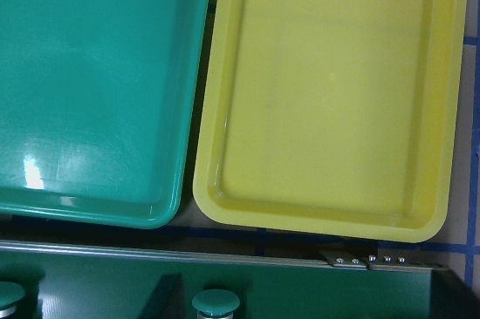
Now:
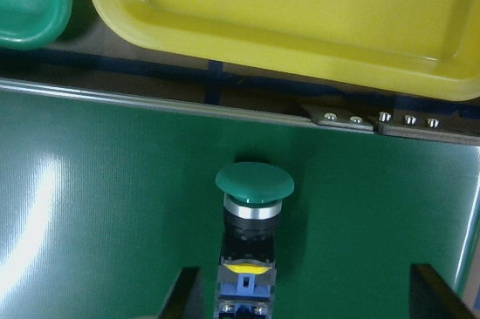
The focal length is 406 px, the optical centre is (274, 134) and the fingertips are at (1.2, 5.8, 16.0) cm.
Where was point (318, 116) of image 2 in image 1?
[332, 260]
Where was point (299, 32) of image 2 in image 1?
[314, 204]
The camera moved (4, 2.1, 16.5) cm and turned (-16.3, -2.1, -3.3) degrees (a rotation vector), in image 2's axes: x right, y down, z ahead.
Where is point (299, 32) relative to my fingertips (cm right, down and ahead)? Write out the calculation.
In image 1: (314, 204)
Lens distortion: small
Corrected for the turn = (314, 204) rotated by (16.3, 2.1, 3.3) degrees = (328, 90)
Disparity in y = 90 - 32 = 58 px
Pixels from centre = 90 - 134 = -44 px
Depth = (focal length * move down - pixels from centre * move ahead) / disparity = (406 * 2.1 - (-44) * 16.5) / 58 = (852.6 - (-726)) / 58 = 1578.6 / 58 = 27.2 cm
Right of the camera = (x - centre x) * depth / focal length = (299 - 274) * 27.2 / 406 = 1.7 cm
Down from the camera = (y - centre y) * depth / focal length = (32 - 134) * 27.2 / 406 = -6.8 cm
From the fingertips = (right, down, depth) - fingertips = (1.7, -6.8, 27.2) - (1.2, 5.8, 16.0) = (0.5, -12.6, 11.2) cm
Between the fingers? no
